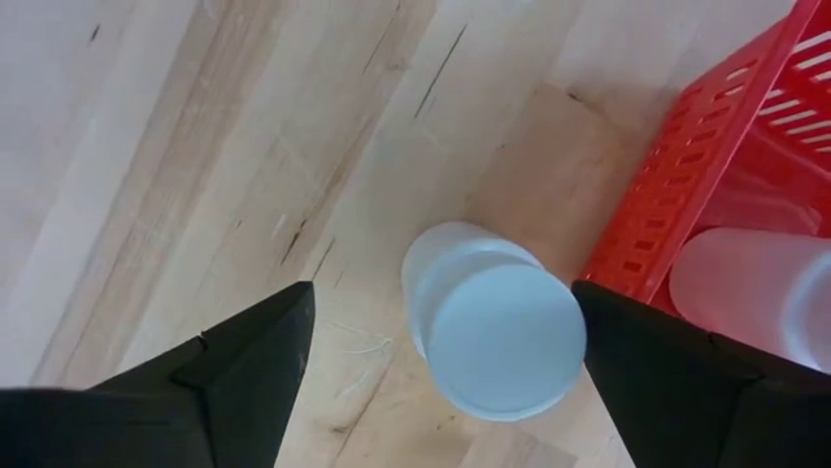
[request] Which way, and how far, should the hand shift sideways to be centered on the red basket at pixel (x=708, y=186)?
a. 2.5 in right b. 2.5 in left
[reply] a. 2.5 in right
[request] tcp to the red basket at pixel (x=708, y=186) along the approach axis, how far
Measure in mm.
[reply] 7 mm
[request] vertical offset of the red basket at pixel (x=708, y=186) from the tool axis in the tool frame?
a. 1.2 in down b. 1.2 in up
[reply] b. 1.2 in up
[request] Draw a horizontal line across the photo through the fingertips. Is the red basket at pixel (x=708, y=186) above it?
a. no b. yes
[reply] b. yes
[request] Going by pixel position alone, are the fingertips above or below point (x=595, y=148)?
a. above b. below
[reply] b. below
